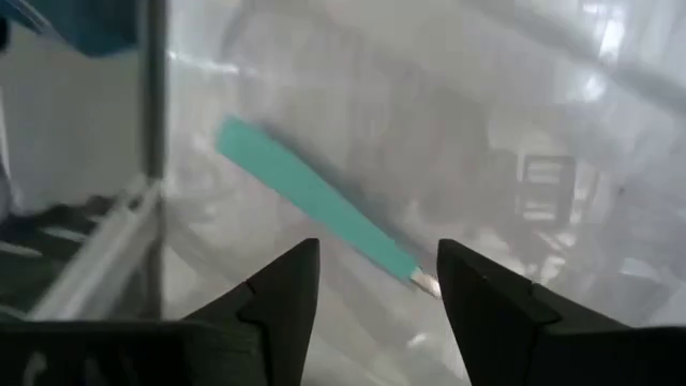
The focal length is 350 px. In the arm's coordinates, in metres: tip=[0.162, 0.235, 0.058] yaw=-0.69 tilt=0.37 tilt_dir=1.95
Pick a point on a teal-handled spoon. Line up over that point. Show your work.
Teal-handled spoon: at (311, 204)
Going straight down, the gripper lands at: (407, 214)
Error right in the image ≈ -0.043 m
Error up in the image ≈ 0.005 m
Image right, in the arm's axes = (cos(yaw), sin(yaw)) = (cos(-0.69), sin(-0.69)) = (0.771, -0.637)
Image up, in the arm's axes = (-sin(yaw), cos(yaw)) = (0.637, 0.771)
Move = error right × image right + error up × image up = -0.043 × (0.771, -0.637) + 0.005 × (0.637, 0.771) = (-0.030, 0.031) m
Goal = tip + move = (0.162, 0.235) + (-0.030, 0.031) = (0.132, 0.266) m
Length of the move = √((-0.030)² + 0.031²) = 0.043 m
Lined up before the move (within 0.02 m)? 0.043 ≥ 0.02, so no
